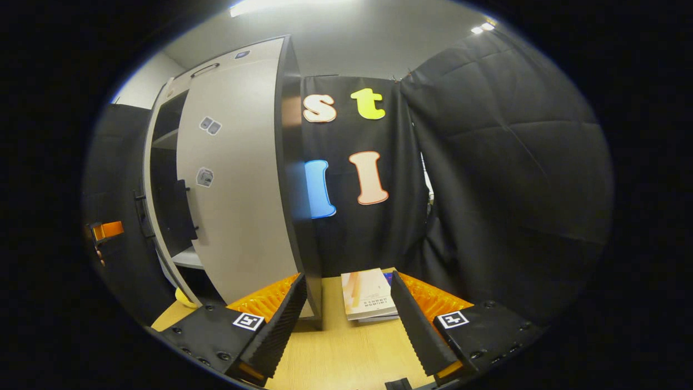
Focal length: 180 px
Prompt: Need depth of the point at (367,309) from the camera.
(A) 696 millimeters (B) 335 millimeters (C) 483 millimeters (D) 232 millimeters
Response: C

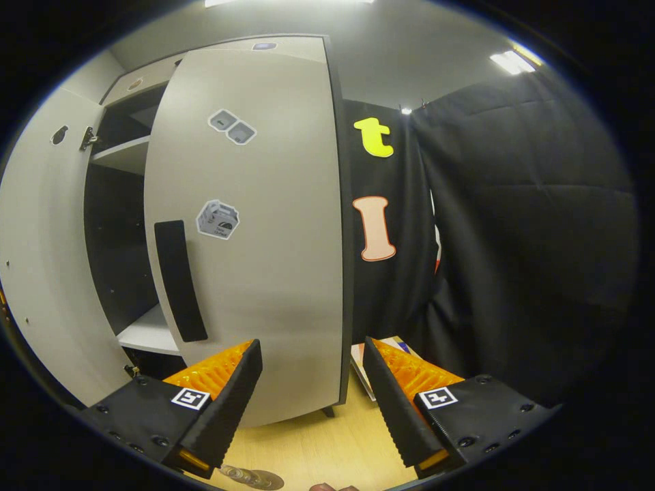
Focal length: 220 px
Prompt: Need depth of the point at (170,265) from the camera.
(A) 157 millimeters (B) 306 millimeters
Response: A

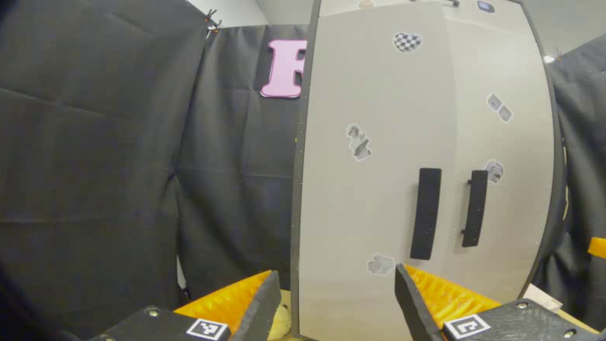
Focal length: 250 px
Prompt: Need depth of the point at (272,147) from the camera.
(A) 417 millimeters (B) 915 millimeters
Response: B

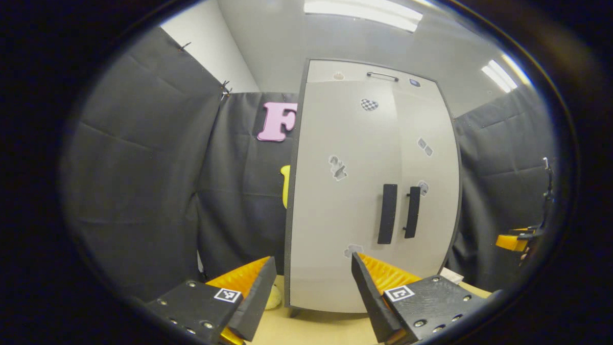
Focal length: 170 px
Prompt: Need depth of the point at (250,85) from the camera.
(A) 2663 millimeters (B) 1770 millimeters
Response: B

